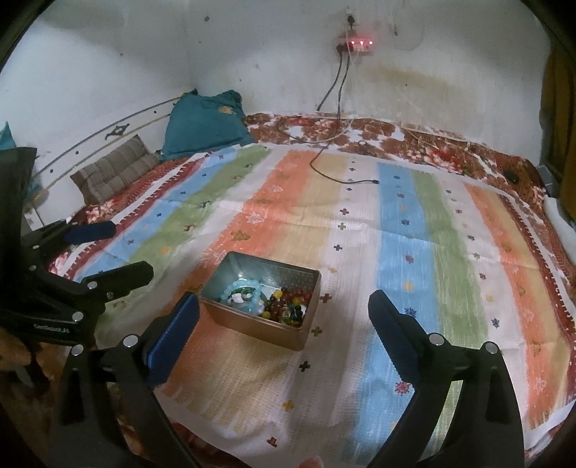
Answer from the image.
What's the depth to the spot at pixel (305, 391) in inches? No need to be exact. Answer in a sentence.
I'd estimate 8 inches.
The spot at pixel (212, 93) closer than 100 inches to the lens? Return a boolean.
true
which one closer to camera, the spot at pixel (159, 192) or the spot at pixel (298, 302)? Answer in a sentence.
The spot at pixel (298, 302) is closer.
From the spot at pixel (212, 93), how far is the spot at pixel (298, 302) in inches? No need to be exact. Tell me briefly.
Around 51 inches, point to point.
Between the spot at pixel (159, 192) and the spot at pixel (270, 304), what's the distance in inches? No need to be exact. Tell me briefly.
Roughly 21 inches.
